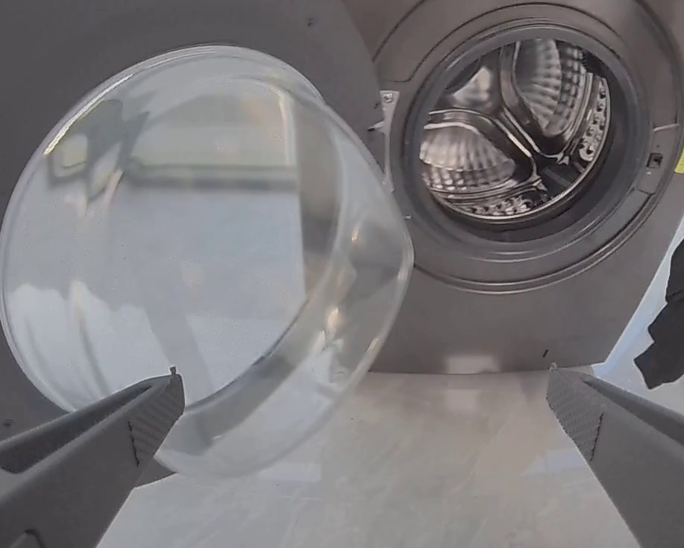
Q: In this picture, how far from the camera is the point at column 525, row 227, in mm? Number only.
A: 563
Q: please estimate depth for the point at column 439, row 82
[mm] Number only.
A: 383
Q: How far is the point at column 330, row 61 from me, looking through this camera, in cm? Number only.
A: 27.8
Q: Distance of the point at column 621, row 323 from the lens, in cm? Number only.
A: 63.0
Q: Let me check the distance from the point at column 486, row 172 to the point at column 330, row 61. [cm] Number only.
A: 57.7
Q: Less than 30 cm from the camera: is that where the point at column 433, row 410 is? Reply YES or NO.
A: NO.
